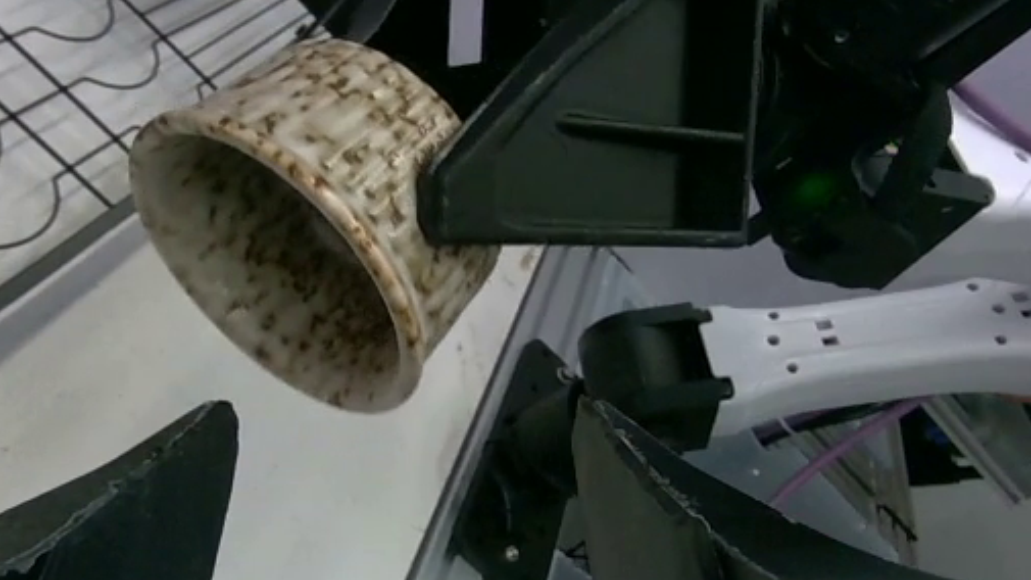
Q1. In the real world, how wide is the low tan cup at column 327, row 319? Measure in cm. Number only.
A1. 5.8

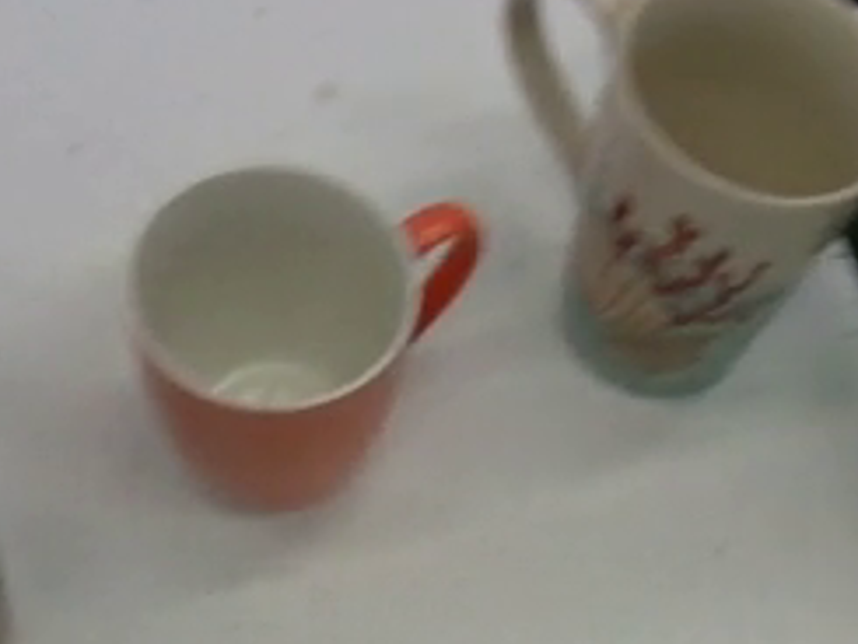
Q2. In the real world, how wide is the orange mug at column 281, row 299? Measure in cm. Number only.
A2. 8.3

